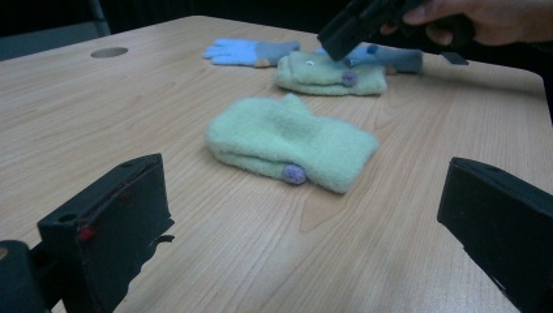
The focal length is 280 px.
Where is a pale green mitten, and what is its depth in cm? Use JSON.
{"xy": [268, 136], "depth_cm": 19.1}
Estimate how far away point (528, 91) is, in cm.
30.6
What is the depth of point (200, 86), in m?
0.308
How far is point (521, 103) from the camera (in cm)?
28.5
